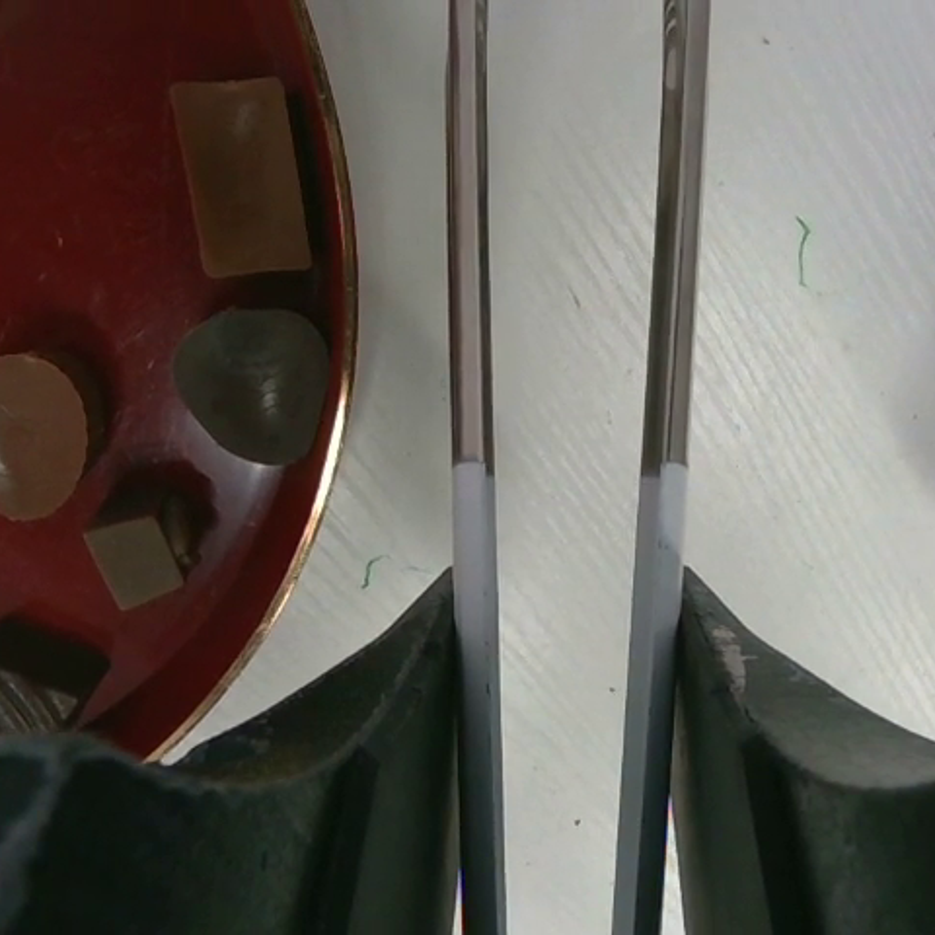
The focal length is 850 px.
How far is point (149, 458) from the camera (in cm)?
19.2
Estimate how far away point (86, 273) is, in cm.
17.8
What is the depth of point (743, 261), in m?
0.21
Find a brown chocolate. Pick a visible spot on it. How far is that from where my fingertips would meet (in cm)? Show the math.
Where the fingertips would meet: at (569, 576), depth ≈ 14.9 cm
Brown chocolate: at (230, 112), depth ≈ 15.9 cm
Forward = object depth − fingertip depth = 15.9 − 14.9 = 1.0 cm
Right of the fingertips ≈ -6.5 cm
Down from the fingertips ≈ -8.7 cm
Distance = √(forward² + right² + down²) = √(1.0² + (-6.5)² + (-8.7)²) = 10.9 cm
